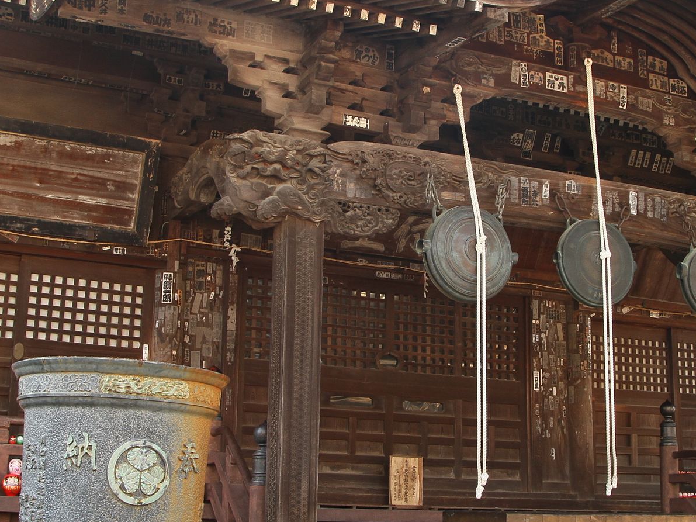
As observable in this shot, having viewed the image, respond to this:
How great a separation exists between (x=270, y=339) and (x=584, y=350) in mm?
4725

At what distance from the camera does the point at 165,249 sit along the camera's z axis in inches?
408

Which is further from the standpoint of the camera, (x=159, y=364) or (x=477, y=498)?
(x=477, y=498)

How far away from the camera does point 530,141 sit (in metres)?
11.8

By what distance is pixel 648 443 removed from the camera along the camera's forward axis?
1275cm

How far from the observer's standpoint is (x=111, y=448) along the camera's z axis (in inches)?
187

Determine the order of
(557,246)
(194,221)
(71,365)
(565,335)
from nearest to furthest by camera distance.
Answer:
(71,365)
(557,246)
(194,221)
(565,335)

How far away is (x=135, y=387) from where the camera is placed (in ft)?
15.8

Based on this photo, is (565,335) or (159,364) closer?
(159,364)

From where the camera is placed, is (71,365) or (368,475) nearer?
(71,365)

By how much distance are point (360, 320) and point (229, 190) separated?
3.52m

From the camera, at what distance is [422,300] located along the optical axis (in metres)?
11.6

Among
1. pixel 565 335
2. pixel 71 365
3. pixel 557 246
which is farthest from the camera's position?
pixel 565 335

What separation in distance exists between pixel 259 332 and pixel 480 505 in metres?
2.85

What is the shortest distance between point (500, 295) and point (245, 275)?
9.54ft

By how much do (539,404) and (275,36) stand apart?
17.9 ft

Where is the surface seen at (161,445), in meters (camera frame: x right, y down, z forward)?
(-0.77, 0.77, 4.84)

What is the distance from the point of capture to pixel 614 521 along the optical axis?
26.2ft

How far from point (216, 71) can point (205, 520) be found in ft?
13.1

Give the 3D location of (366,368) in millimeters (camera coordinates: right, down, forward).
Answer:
(188, 1047, 11218)

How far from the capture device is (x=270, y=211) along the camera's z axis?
8032 millimetres

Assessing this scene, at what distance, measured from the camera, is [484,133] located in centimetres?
1177

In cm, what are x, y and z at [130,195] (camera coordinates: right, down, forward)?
(-189, -57, 1008)
